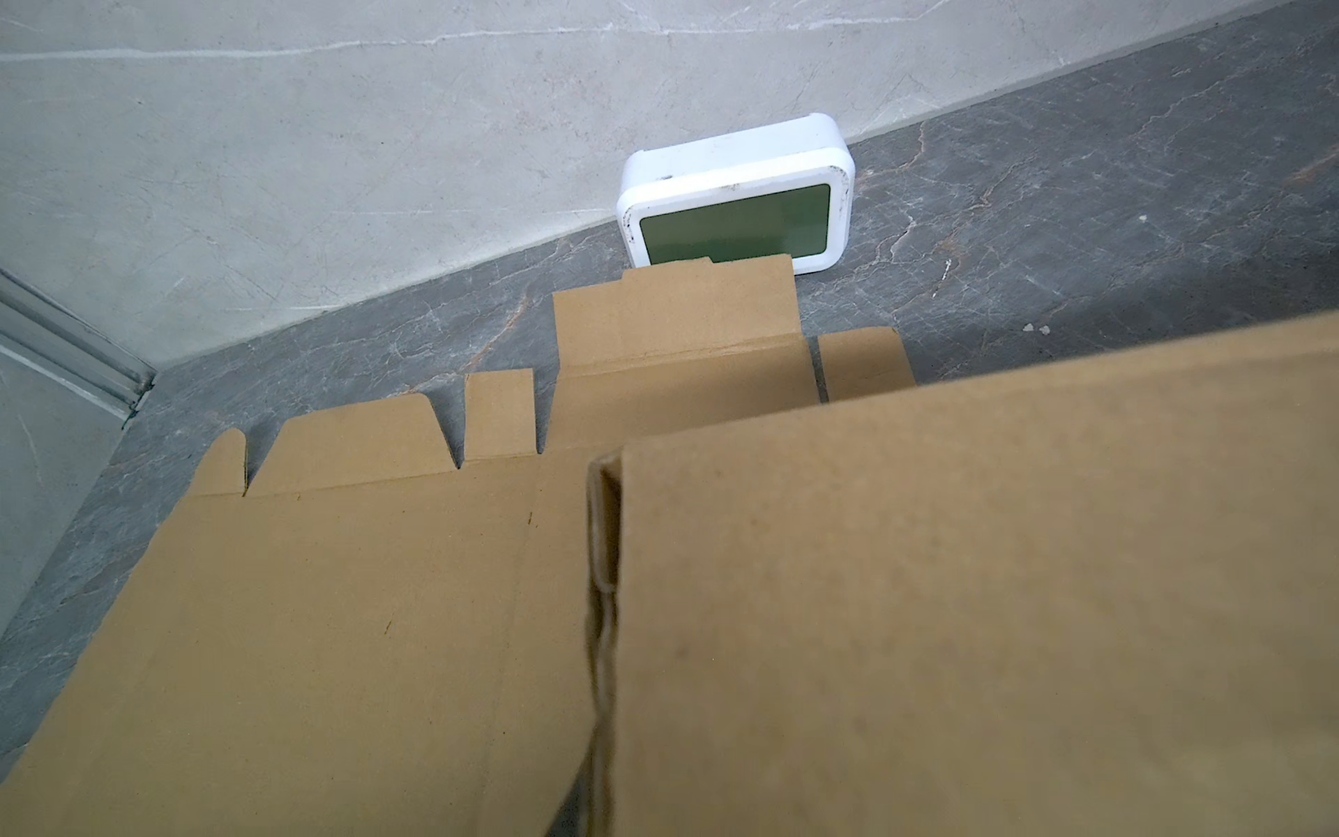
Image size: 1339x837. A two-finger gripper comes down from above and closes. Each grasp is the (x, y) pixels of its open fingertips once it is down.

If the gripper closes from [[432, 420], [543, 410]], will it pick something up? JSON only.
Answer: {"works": false, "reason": "blocked"}

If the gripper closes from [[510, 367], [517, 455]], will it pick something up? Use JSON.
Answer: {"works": false, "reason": "slips"}

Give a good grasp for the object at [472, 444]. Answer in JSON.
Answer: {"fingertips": [[450, 416], [573, 412]]}

